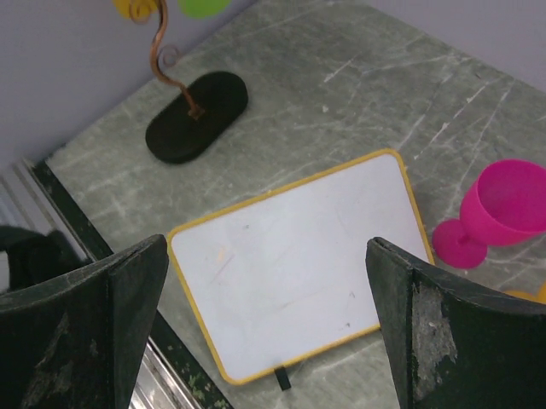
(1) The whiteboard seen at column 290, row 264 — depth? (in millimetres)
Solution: 404 mm
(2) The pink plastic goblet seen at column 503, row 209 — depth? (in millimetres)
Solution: 394 mm
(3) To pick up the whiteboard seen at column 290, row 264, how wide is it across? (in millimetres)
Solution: 211 mm
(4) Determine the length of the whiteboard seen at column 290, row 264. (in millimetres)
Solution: 299 mm
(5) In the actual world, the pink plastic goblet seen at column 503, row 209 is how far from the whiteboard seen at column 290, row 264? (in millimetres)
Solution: 261 mm
